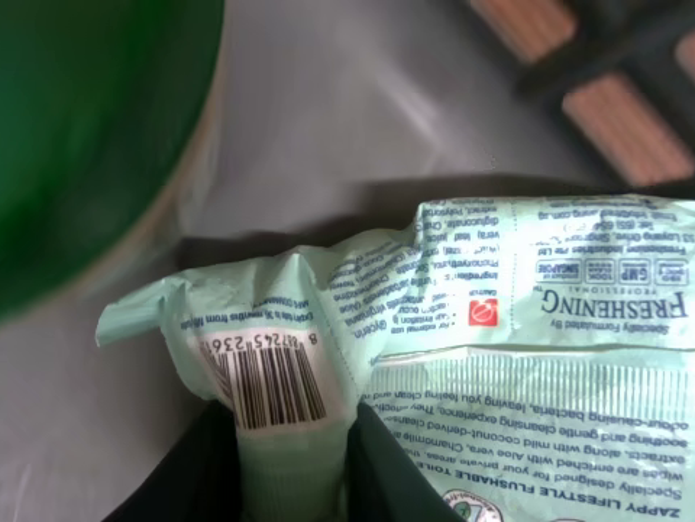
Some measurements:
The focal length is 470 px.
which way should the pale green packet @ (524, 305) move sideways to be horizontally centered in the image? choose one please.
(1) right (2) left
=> 2
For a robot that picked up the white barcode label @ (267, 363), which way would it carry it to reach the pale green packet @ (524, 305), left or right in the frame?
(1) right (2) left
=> 1
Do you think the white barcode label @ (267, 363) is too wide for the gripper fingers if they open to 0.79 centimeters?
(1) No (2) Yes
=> 2
